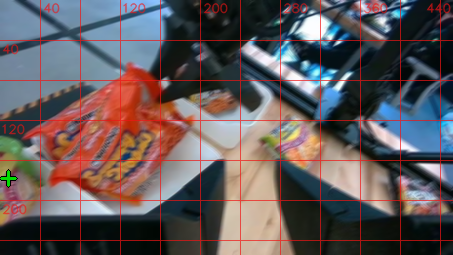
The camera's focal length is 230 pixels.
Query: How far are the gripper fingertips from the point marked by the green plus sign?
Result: 23 centimeters from the fingertips.
